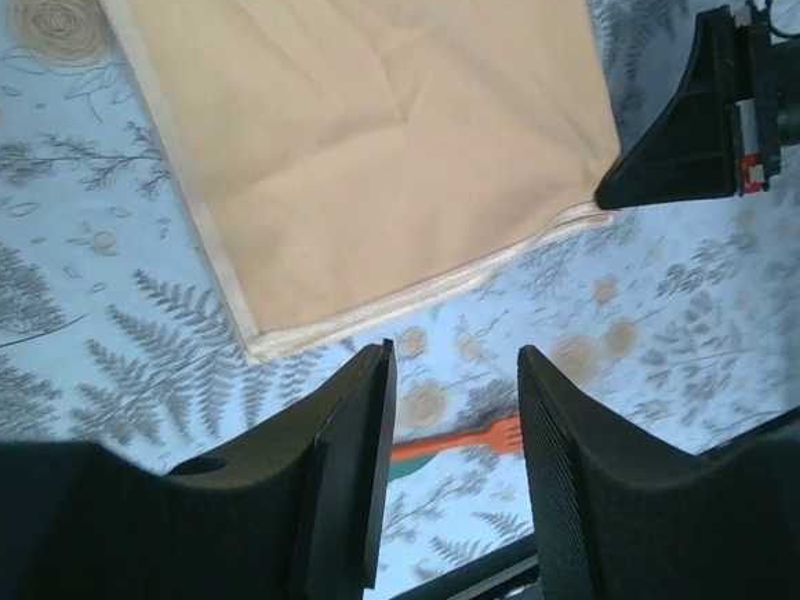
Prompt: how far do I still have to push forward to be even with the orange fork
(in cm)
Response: 7.5 centimetres

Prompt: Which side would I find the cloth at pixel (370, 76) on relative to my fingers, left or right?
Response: Left

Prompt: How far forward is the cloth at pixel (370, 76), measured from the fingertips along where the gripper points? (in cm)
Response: 18.9 centimetres

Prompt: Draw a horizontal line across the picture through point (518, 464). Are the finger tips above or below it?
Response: Above

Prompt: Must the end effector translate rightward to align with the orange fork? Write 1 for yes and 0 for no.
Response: 1

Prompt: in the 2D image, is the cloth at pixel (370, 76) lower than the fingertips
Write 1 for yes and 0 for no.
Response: 0

